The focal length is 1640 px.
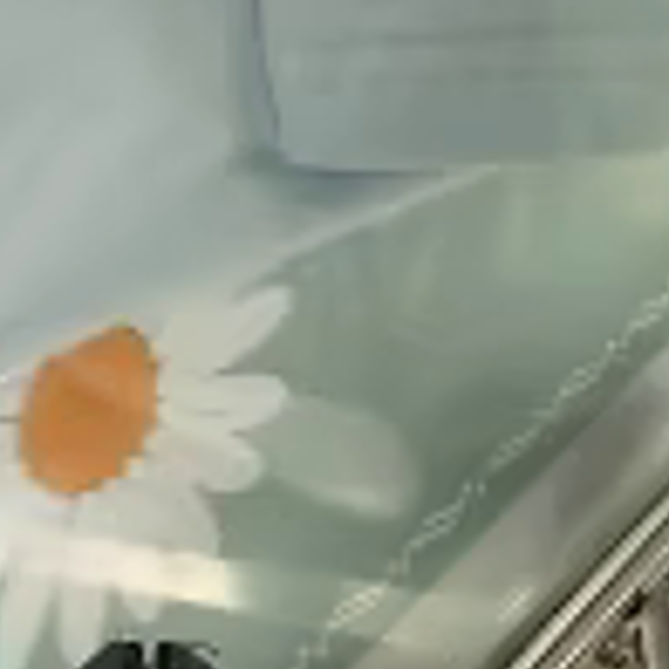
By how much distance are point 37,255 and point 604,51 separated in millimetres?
195

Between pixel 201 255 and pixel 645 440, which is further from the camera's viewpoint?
pixel 645 440

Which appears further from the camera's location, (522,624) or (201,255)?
(522,624)

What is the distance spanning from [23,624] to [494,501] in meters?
0.173

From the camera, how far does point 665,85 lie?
1.575 ft

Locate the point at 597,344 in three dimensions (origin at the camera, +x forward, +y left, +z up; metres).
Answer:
(0.493, -0.077, -0.003)

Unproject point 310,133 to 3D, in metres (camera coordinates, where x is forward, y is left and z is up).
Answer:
(0.371, 0.006, 0.045)

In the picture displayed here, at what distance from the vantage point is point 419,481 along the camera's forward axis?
442 millimetres

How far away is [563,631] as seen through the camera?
1.673 feet

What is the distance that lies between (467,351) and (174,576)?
0.111 m

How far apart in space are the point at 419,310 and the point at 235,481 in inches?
2.79

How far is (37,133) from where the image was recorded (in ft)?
1.020

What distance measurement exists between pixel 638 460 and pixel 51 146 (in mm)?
274

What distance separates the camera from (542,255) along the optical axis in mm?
459

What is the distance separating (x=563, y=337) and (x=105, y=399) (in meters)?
0.176

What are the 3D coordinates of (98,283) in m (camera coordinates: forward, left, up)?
(0.333, 0.048, 0.011)

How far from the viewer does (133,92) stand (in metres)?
0.327

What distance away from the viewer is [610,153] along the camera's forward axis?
1.540ft

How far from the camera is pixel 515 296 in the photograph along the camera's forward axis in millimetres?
453

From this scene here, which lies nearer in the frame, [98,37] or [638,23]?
[98,37]

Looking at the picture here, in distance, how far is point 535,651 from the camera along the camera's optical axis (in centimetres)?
50.0
